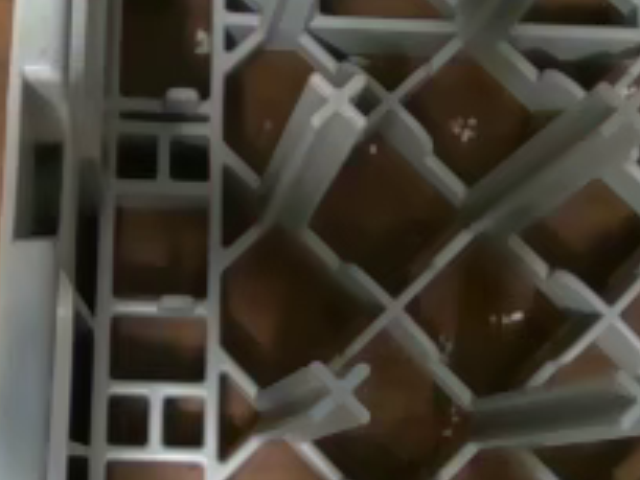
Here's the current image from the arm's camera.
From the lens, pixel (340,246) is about 27 centimetres away.
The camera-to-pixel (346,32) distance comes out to 28 centimetres.
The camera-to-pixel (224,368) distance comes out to 25 centimetres.
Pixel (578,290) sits 27 centimetres from the camera.
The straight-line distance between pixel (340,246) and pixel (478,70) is 6 centimetres.
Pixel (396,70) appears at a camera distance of 28 centimetres.
